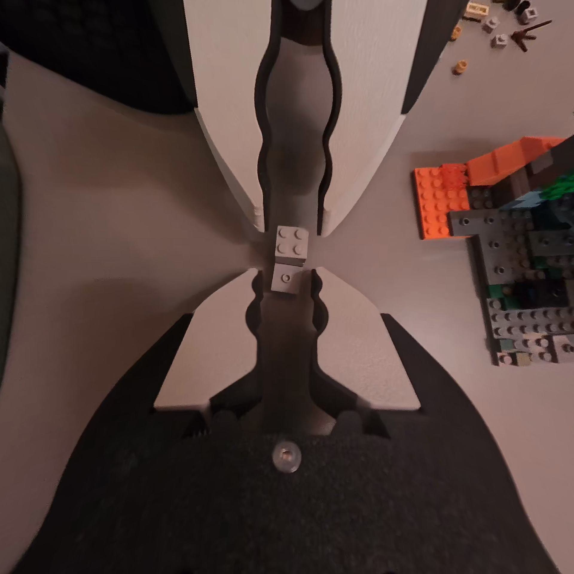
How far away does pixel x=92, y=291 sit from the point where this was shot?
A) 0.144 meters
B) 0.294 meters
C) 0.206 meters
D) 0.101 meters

A

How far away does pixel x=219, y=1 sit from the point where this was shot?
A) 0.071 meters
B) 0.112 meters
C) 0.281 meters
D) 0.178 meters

A

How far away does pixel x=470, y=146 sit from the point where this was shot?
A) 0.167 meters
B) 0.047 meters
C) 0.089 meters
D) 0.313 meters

A

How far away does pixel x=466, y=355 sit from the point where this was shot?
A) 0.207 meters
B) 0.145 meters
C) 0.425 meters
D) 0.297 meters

B

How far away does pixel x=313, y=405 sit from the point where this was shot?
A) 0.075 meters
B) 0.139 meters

B

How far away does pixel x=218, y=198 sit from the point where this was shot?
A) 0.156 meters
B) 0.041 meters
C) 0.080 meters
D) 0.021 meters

A

